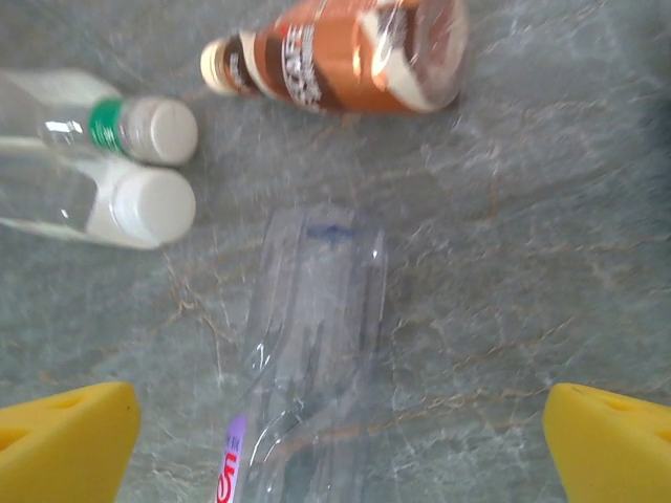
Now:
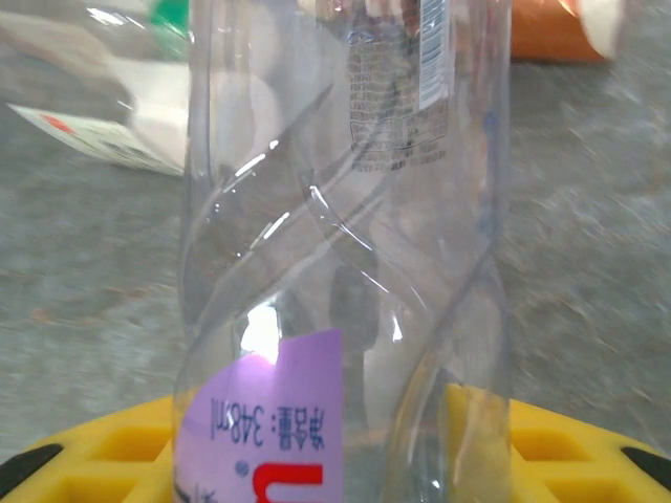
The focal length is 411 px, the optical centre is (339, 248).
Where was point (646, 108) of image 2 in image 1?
[485, 141]
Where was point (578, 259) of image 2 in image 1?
[434, 282]
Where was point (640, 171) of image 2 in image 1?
[481, 199]
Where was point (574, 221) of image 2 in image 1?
[431, 250]
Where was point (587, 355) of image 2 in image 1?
[442, 364]
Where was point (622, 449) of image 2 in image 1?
on the gripper
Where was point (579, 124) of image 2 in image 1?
[434, 162]
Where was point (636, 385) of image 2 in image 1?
[478, 384]
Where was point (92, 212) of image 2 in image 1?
[76, 285]
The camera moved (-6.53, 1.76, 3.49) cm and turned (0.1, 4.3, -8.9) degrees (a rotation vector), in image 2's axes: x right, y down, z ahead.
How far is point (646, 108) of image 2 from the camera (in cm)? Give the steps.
Same point in image 1: (485, 141)
Lens distortion: small
Corrected for the turn = (485, 141) rotated by (-0.1, -4.3, 8.9) degrees = (465, 165)
Disparity in x = 465 - 646 = -181 px
Pixels from centre = 465 - 339 = 126 px
Depth = (focal length * move right - pixels from centre * move ahead) / disparity = (411 * (-6.53) - 126 * 3.49) / (-181) = (-2683.83 - 439.74) / (-181) = -3123.57 / (-181) = 17.3 cm
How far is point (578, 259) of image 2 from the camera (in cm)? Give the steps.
Same point in image 1: (434, 282)
Lens distortion: small
Corrected for the turn = (434, 282) rotated by (-0.1, -4.3, 8.9) degrees = (396, 294)
Disparity in x = 396 - 578 = -182 px
Pixels from centre = 396 - 339 = 57 px
Depth = (focal length * move right - pixels from centre * move ahead) / disparity = (411 * (-6.53) - 57 * 3.49) / (-182) = (-2683.83 - 198.93) / (-182) = -2882.76 / (-182) = 15.8 cm
